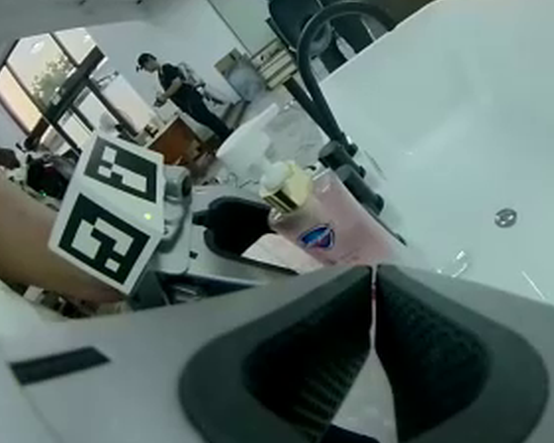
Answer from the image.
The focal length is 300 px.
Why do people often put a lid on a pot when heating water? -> To make it boil faster
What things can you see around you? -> A sink, a black faucet, a soap bottle, printed markers, a person and windows
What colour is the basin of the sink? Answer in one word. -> White
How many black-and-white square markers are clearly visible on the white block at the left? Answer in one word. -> Two
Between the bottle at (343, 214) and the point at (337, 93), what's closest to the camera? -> the bottle at (343, 214)
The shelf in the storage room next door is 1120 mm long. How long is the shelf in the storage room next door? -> The shelf in the storage room next door is 1120 mm long.
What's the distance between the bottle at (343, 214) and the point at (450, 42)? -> around 113 centimeters
